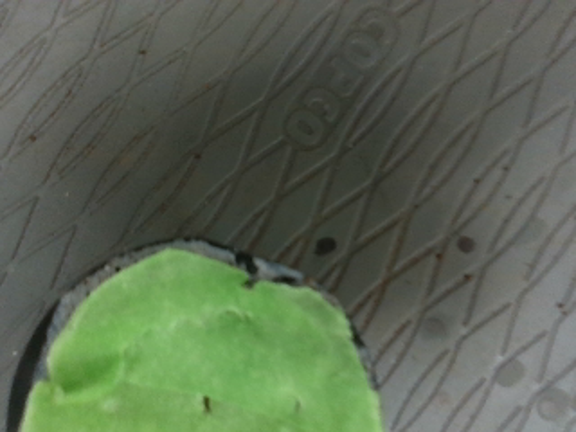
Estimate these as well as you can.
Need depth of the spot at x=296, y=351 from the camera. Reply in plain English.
The depth is 8.1 cm.

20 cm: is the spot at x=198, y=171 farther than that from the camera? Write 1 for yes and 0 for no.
0

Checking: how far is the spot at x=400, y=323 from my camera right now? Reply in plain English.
About 11.9 cm.

